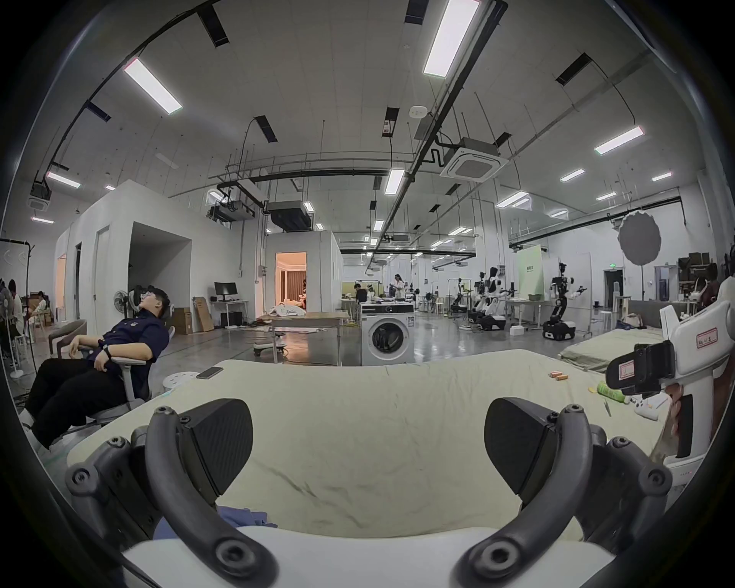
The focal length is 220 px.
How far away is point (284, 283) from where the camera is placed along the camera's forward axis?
756.8cm

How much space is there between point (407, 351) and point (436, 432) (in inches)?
73.19

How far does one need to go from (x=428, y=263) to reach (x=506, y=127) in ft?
19.471

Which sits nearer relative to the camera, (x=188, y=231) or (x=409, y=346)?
(x=409, y=346)

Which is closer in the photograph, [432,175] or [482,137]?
[482,137]

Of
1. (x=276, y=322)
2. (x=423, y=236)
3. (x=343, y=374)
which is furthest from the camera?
(x=423, y=236)

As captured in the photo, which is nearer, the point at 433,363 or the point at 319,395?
the point at 319,395

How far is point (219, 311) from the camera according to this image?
5.330 meters

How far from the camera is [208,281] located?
4.955 meters

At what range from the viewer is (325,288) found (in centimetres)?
720.7

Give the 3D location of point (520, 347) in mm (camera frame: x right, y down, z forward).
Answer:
(2683, 928, 3138)

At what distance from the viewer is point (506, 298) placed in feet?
15.662

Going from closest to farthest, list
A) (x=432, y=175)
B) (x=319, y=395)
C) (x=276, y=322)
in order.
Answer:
(x=319, y=395) → (x=276, y=322) → (x=432, y=175)

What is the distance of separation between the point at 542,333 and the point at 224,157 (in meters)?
10.142

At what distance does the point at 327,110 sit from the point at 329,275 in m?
5.042

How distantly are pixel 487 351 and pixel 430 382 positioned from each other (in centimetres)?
284.2

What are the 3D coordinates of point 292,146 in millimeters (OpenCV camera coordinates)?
(-2253, -4400, 5248)

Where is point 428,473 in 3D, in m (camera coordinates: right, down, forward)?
(0.139, 0.415, 0.376)

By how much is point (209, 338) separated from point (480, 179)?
6.703 metres

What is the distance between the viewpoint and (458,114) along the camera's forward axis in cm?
378.6

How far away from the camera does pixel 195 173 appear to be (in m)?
5.301

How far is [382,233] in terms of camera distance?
8202mm

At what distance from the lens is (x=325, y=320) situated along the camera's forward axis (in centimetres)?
227.9
